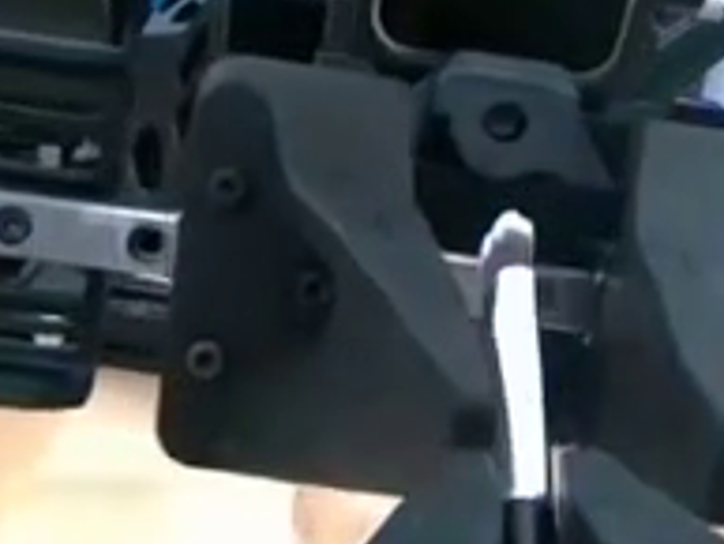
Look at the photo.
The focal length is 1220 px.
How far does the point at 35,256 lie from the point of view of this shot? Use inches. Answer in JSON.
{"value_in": 7.5}

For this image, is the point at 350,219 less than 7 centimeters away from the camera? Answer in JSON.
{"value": false}

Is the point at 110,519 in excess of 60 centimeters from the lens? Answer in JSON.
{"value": false}

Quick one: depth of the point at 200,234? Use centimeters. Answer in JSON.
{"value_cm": 17.1}

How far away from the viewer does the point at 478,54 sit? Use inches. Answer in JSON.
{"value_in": 8.1}

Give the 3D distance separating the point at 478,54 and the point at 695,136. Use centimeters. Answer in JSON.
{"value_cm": 4.2}

